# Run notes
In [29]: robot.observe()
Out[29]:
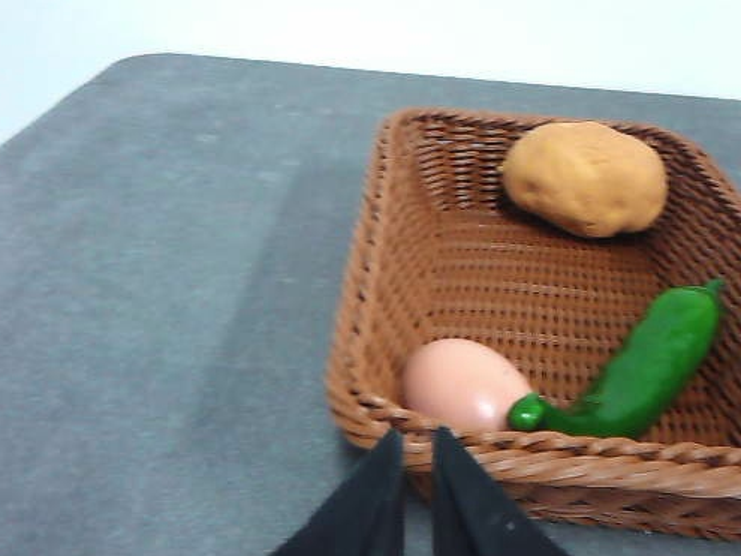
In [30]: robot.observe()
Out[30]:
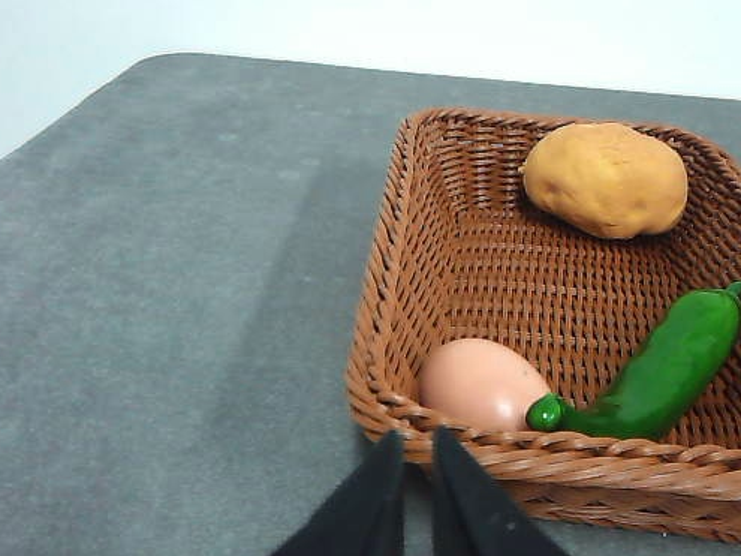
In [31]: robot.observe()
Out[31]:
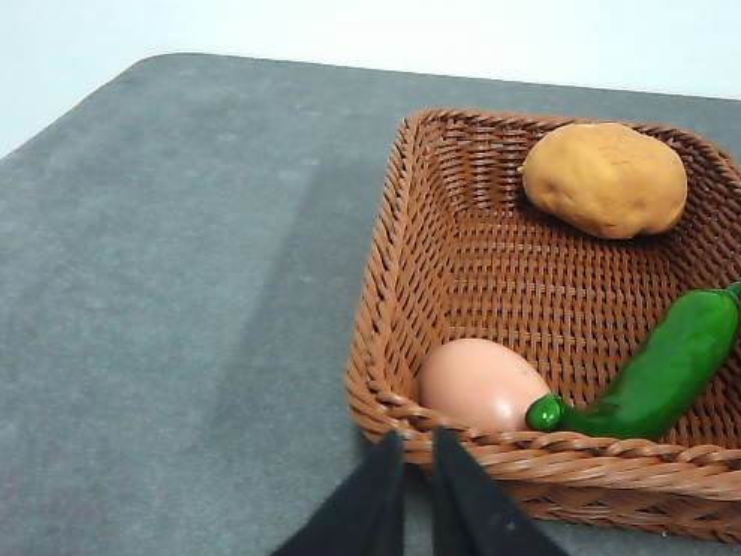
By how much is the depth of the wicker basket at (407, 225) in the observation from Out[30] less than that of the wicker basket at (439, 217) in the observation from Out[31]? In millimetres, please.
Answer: 81 mm
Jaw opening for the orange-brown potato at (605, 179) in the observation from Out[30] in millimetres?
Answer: 91 mm
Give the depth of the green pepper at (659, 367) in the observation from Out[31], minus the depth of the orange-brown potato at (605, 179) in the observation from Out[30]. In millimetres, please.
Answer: -100 mm
